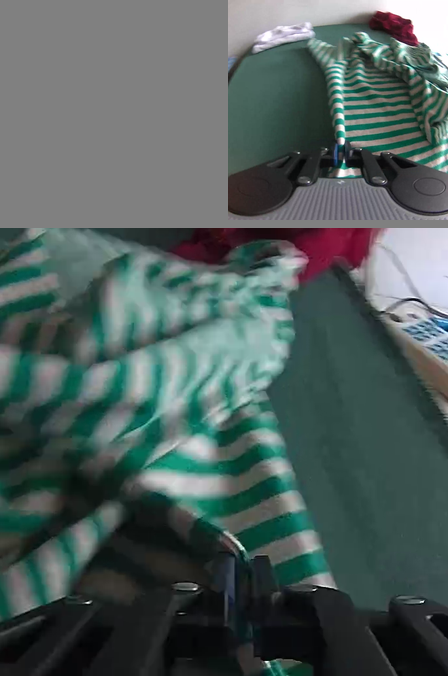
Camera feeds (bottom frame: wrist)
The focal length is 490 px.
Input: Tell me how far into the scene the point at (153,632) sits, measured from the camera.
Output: Approx. 3.0 in
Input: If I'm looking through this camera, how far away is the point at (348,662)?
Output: Approx. 2.6 in
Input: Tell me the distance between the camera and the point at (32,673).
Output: Approx. 2.4 in
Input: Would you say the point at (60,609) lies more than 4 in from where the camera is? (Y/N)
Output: N
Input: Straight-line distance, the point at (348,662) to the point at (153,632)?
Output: Approx. 1.3 in
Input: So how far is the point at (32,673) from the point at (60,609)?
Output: Approx. 0.9 in
